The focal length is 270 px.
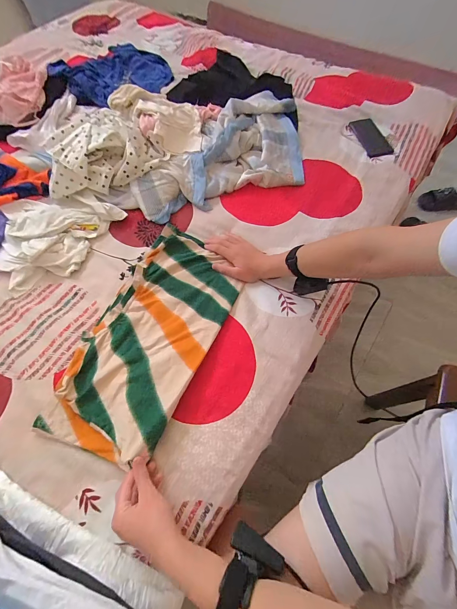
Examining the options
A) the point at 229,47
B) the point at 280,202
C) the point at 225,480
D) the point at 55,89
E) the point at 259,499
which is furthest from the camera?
the point at 229,47

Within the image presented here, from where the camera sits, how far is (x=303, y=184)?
2.497 ft

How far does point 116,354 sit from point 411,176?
2.971ft

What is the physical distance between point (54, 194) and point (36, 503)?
0.701 m

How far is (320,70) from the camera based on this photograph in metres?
0.979

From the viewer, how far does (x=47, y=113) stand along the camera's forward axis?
0.946m

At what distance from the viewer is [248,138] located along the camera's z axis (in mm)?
803

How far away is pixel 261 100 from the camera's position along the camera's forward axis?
2.870 feet

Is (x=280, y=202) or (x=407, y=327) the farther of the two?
(x=407, y=327)

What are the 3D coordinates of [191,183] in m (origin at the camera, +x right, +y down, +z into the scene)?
(-0.102, -0.333, 0.741)

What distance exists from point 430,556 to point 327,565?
5.09 inches

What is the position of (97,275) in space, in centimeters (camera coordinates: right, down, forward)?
(-31.1, -6.9, 64.1)

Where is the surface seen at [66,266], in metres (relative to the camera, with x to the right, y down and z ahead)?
(-0.382, -0.090, 0.638)

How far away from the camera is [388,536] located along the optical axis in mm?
346

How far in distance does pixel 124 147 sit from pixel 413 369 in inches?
49.69

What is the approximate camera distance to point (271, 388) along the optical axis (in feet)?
1.691

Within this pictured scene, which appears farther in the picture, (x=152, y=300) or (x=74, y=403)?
(x=152, y=300)

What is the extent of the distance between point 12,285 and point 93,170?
1.190 feet

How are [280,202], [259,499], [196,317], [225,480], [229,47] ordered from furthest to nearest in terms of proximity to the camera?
1. [229,47]
2. [259,499]
3. [280,202]
4. [196,317]
5. [225,480]

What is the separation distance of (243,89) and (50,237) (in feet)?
2.658

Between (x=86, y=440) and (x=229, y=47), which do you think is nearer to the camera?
(x=86, y=440)

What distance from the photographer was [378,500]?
1.232 ft

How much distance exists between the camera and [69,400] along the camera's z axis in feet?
1.606
